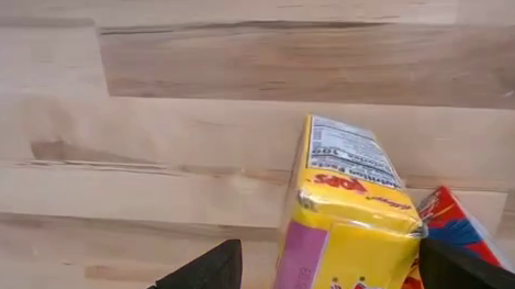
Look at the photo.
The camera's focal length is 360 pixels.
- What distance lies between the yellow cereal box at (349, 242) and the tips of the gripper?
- Approximately 0.8cm.
